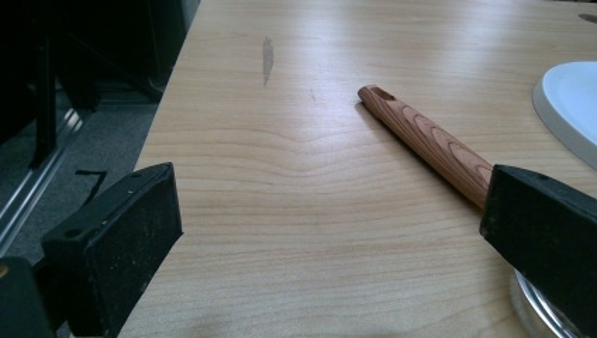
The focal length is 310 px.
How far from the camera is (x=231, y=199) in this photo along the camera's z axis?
0.15 meters

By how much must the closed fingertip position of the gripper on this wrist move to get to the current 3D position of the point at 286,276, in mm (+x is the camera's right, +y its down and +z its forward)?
(-15, 42, 14)

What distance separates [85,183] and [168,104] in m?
0.95

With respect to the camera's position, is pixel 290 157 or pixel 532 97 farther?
pixel 532 97

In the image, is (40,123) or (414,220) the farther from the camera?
(40,123)

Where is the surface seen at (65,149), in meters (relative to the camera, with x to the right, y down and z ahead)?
(-0.804, -0.066, 1.045)

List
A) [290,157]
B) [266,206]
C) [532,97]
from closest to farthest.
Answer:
[266,206] < [290,157] < [532,97]

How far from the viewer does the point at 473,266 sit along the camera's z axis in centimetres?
13.5

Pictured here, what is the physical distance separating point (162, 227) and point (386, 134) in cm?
15.5

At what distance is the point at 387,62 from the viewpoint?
0.27 metres

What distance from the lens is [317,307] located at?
0.385 ft

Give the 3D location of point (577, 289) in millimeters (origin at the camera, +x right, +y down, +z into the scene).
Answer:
(61, 26, 67)

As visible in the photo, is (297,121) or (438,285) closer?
(438,285)

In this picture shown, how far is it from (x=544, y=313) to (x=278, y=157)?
0.441ft

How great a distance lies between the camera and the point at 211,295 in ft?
0.39

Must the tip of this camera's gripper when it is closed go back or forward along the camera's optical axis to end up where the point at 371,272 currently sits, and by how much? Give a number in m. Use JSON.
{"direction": "forward", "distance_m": 0.018}

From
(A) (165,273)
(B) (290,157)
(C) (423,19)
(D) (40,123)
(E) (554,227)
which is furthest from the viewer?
(D) (40,123)

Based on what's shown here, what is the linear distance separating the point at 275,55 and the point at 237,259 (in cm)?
19.6

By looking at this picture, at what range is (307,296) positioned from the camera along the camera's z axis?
120 millimetres

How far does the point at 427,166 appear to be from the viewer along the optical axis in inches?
7.07

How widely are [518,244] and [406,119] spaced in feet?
0.39

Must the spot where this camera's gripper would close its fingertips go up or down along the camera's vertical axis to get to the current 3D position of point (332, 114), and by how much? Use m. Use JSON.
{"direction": "up", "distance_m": 0.039}

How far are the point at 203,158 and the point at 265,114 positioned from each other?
0.06 m

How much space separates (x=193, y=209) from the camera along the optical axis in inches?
5.72

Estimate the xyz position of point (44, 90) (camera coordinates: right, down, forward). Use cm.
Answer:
(-81.0, -24.9, 96.5)

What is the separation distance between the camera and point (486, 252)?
5.53 inches

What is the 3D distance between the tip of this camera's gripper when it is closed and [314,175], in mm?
56
